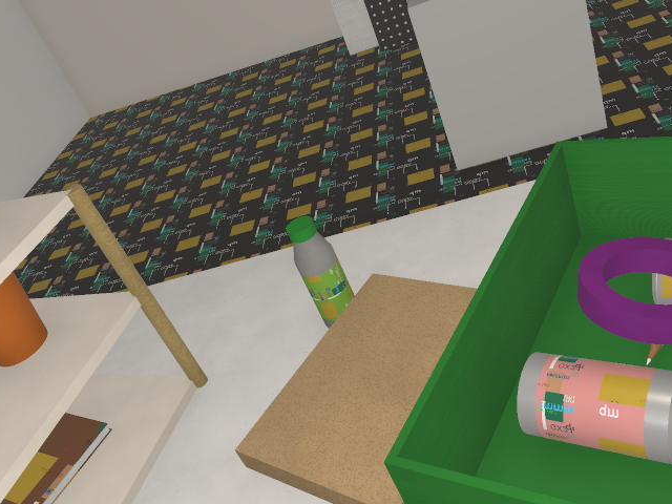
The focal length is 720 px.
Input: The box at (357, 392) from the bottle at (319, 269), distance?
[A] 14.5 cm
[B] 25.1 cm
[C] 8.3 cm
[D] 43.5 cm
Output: [A] 14.5 cm
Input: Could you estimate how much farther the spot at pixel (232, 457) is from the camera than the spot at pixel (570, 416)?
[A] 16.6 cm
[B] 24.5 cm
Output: [A] 16.6 cm
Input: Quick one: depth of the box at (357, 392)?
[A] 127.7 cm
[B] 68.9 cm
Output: [B] 68.9 cm
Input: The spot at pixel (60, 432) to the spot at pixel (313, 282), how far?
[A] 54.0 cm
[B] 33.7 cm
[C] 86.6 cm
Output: [B] 33.7 cm
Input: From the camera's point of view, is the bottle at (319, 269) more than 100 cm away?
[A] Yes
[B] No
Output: [B] No
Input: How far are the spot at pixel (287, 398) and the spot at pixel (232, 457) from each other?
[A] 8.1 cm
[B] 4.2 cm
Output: [A] 8.1 cm
